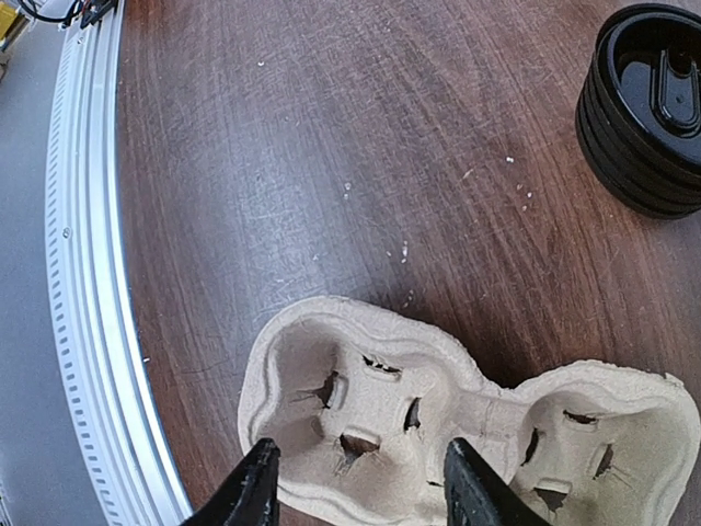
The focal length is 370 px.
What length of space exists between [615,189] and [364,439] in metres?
0.180

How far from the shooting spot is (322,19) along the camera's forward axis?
0.742 feet

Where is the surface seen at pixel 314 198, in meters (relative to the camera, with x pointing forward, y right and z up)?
(0.211, -0.024, 0.035)

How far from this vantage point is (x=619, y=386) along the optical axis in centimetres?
11.7

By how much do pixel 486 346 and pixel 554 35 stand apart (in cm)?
19.3

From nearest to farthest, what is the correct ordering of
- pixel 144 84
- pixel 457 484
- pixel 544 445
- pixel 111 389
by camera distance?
1. pixel 457 484
2. pixel 544 445
3. pixel 111 389
4. pixel 144 84

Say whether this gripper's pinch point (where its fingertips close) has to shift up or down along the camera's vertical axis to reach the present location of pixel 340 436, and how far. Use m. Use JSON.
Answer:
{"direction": "down", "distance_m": 0.042}

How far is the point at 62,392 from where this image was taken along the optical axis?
0.262m

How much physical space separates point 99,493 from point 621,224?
45.3cm

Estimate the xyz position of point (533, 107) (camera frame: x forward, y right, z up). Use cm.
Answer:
(18.1, 10.0, 8.6)

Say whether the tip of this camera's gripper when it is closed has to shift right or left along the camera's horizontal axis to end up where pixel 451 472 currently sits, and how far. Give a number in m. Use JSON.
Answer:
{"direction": "right", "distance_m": 0.024}

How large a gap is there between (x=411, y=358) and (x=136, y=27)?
0.415 meters

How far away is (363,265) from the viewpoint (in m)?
0.199

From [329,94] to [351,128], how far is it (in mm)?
30

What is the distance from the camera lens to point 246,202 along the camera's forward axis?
22.4cm

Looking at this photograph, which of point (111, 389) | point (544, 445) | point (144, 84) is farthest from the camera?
point (144, 84)

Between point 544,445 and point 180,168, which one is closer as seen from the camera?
point 544,445

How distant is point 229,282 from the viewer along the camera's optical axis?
8.70 inches

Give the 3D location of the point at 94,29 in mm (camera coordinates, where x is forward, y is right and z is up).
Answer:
(327, -333, 295)

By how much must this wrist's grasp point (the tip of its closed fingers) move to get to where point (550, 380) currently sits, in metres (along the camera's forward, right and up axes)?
(0.034, 0.074, 0.008)

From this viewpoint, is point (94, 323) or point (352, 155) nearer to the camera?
point (352, 155)

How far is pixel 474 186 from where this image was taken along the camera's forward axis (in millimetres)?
186

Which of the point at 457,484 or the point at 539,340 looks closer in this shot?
the point at 457,484

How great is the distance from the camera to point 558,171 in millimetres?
174

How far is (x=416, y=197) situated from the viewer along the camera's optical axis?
0.638 feet

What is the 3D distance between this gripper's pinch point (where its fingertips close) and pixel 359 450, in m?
0.106
